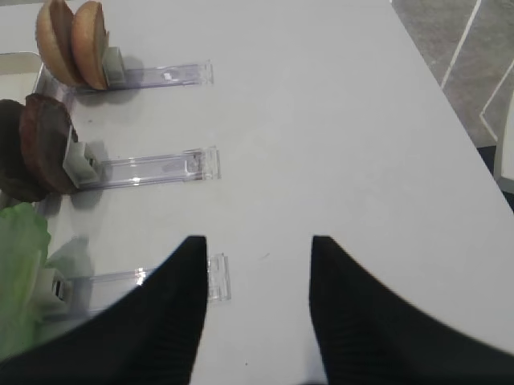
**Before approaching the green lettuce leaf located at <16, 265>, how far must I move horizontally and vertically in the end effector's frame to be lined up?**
Move the gripper 16.4 centimetres to the left and 7.9 centimetres down.

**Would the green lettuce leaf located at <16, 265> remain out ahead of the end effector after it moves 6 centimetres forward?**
yes

